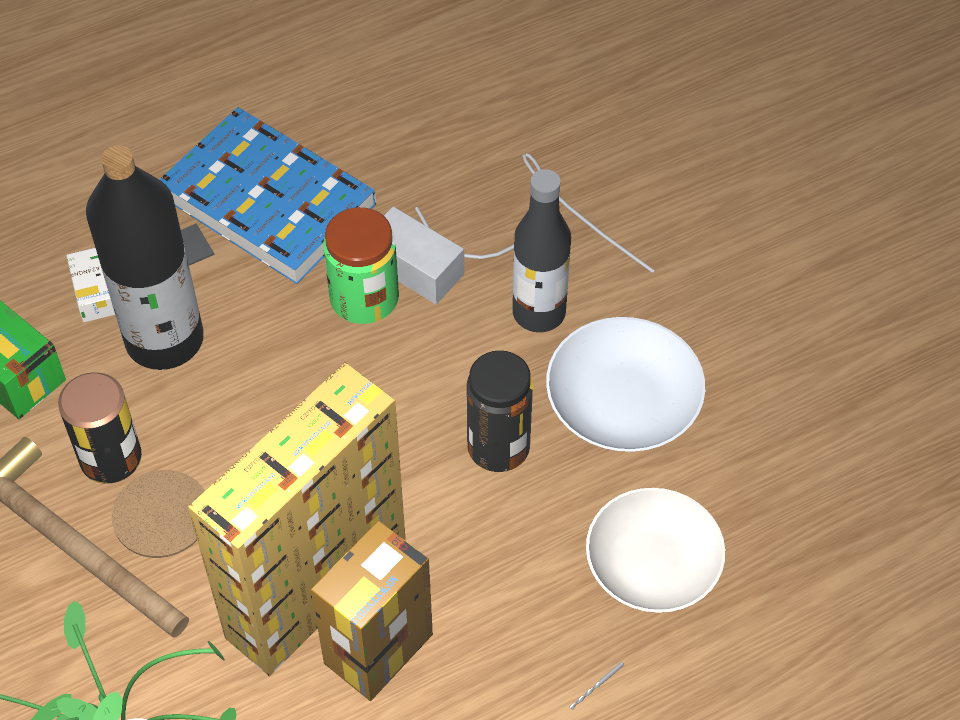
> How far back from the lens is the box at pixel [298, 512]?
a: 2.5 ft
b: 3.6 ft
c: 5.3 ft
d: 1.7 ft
c
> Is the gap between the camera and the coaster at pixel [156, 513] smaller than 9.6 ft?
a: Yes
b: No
a
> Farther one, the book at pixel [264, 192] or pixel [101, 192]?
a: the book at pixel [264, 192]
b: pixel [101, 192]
a
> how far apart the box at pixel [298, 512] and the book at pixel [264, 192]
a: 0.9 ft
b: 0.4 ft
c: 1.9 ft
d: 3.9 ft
c
